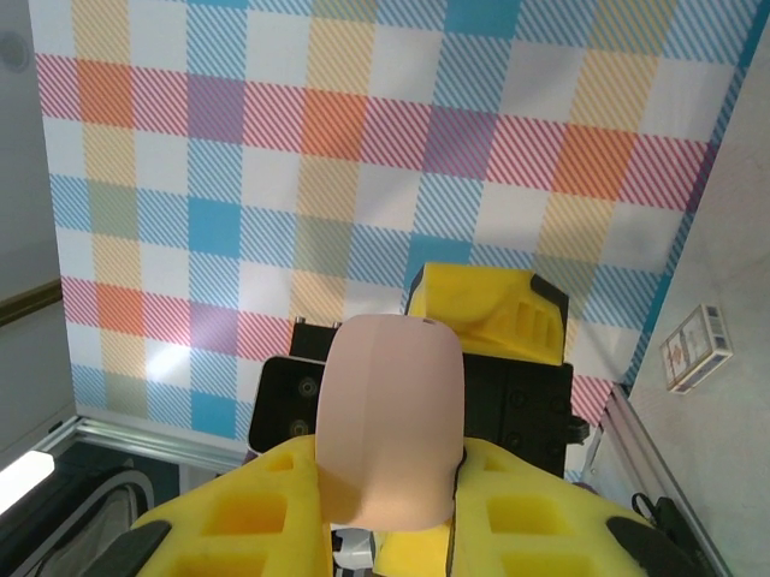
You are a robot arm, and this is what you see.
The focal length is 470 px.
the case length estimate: 4 cm
